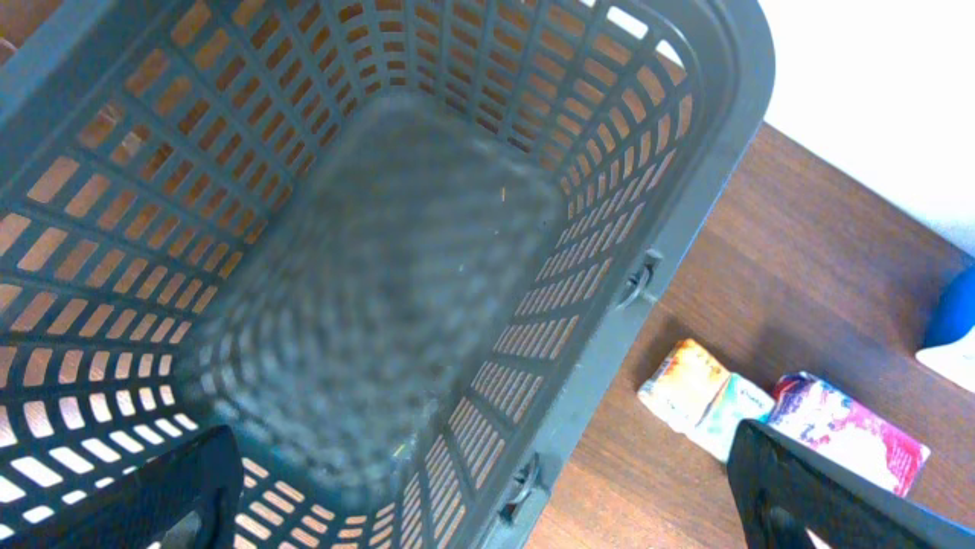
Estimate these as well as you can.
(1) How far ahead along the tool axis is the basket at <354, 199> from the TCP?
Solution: 39.3 centimetres
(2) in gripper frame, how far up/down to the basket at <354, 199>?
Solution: Down: 7.2 centimetres
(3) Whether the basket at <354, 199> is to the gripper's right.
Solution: No
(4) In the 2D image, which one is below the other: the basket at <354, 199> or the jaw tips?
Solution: The jaw tips
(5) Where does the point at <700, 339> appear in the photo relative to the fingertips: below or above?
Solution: Above
